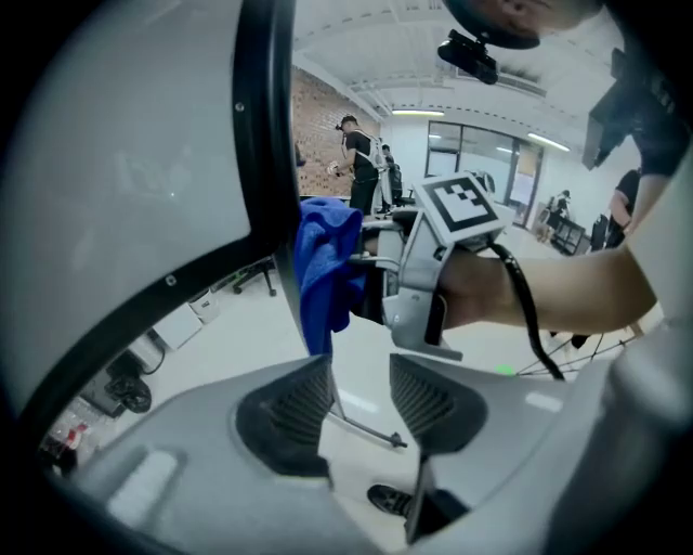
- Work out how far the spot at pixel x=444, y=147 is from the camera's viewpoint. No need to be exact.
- 3.4 m
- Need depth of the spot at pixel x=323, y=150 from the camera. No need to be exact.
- 2.0 m
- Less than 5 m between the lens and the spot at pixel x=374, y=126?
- yes
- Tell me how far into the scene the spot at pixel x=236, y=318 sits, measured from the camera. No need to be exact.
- 1.0 m
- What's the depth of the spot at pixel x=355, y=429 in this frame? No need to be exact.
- 0.5 m
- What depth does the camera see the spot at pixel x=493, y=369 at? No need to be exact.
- 0.7 m
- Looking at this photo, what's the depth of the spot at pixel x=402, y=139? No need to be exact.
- 3.4 m
